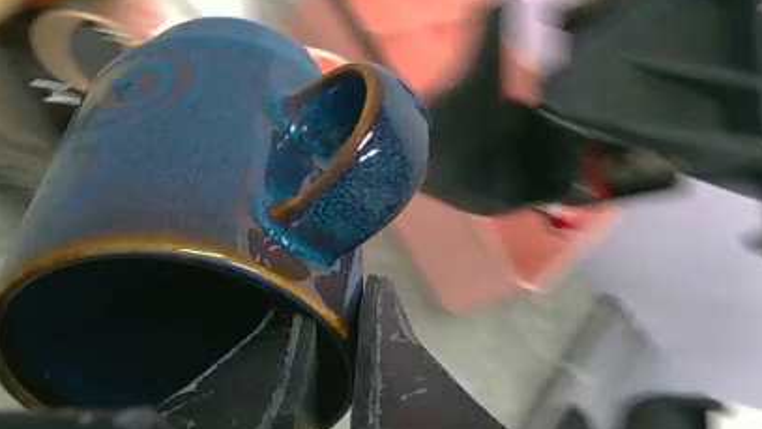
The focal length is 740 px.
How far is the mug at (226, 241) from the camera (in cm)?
13.1
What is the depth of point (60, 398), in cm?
13.6
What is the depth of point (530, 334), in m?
0.670
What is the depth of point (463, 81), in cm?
30.8
